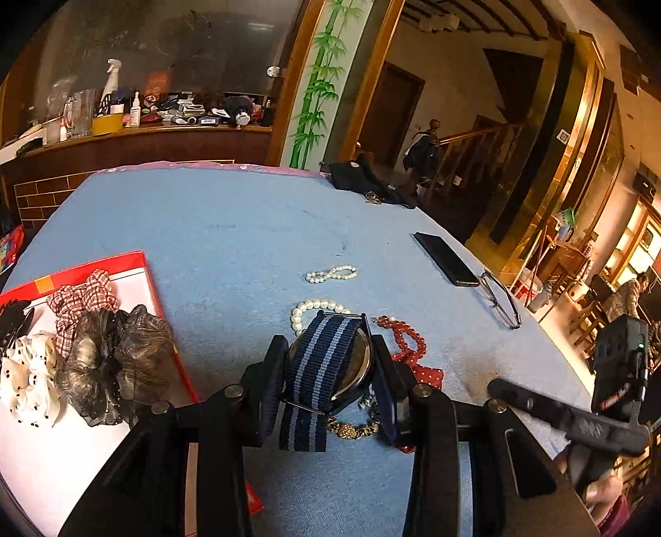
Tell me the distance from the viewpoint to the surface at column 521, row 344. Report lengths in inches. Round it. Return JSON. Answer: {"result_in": 13}
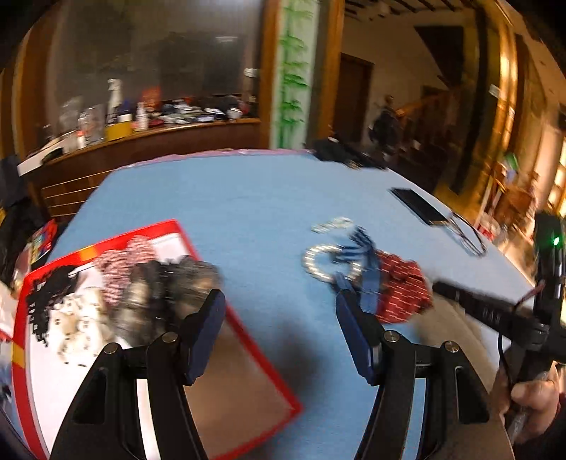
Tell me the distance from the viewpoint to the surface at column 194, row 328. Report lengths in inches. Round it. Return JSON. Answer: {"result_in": 3}
